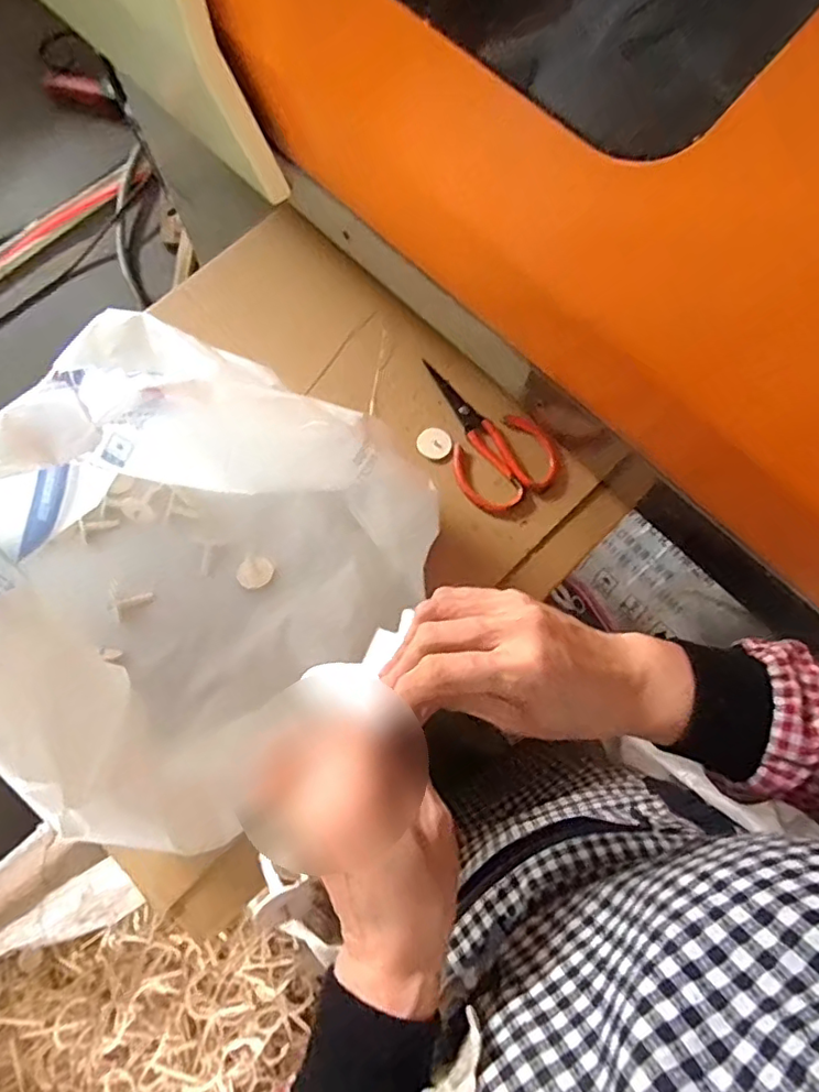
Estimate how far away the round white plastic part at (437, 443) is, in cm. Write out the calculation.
Edge pixels: (415, 445), (454, 445)
Real span ≈ 4.2 cm
Span in pixels = 454 − 415 = 39 px
Focal length ≈ 620 px
Depth = focal length × real span ÷ span in pixels = 620 × 4.2 ÷ 39 = 66.8 cm
